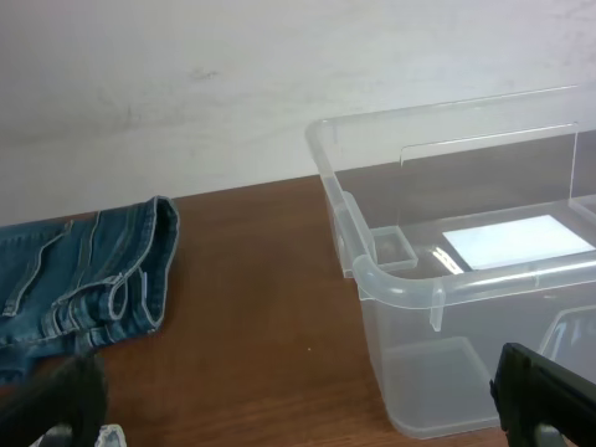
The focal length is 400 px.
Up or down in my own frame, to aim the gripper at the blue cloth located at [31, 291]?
Down

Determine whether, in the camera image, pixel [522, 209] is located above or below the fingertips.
Above

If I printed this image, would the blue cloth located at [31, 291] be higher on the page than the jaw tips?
Yes

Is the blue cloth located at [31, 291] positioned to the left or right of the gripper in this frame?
Left

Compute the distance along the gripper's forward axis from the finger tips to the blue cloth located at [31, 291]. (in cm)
23.2 centimeters

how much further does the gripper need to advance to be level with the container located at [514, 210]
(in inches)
13.7 inches

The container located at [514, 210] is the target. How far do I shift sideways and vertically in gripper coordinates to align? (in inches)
Right 9.4 inches, down 4.5 inches

